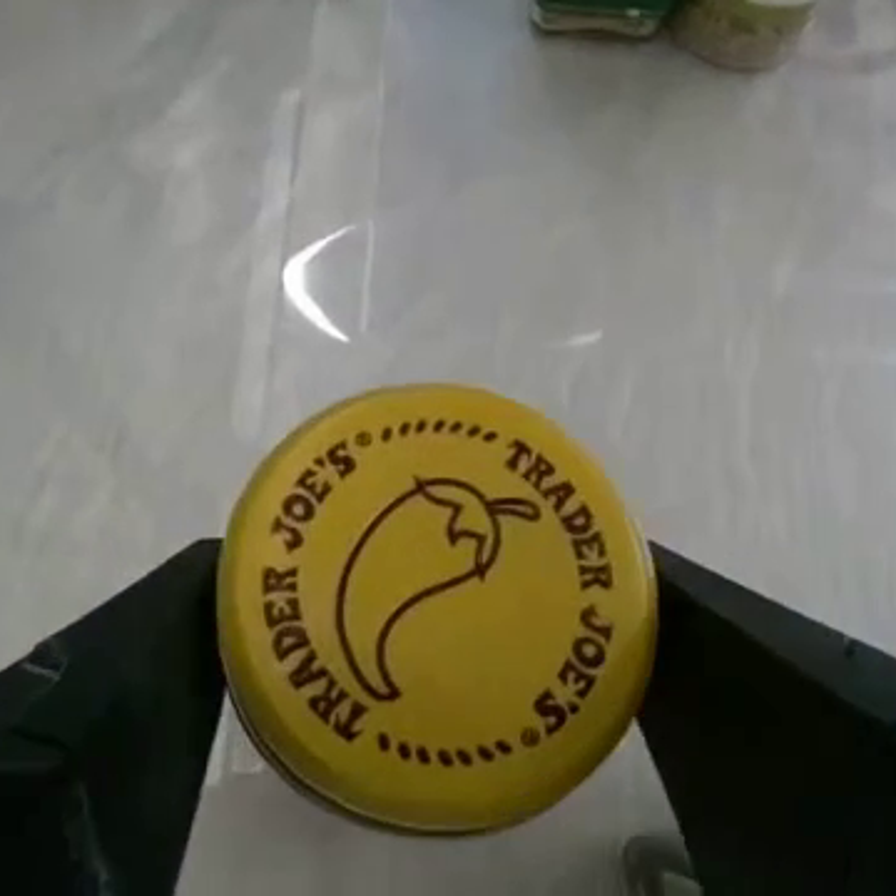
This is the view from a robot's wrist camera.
[request] Pushing the green-lidded jar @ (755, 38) over toward the yellow lid: left or right, camera view?
[reply] left
[request] If the camera focused exactly on the yellow lid, would the green-lidded jar be blurred because it lies behind the focus or in front of the focus?
[reply] behind the focus
[request] In a left-right mirrored copy of the photo, which side of the yellow lid is the green-lidded jar on, left or right?
[reply] left
[request] If someone wrongly assumed the green-lidded jar and the yellow lid were equally far from the camera, would they underestimate or overestimate how big the green-lidded jar is compared with the yellow lid?
[reply] underestimate
[request] If a level laser beam moves downward across the image from its top, which of the yellow lid or the green-lidded jar does it cross first?
[reply] the green-lidded jar
[request] If a banner gradually covered the image from the top down, which of the yellow lid or the green-lidded jar would be hidden first?
[reply] the green-lidded jar
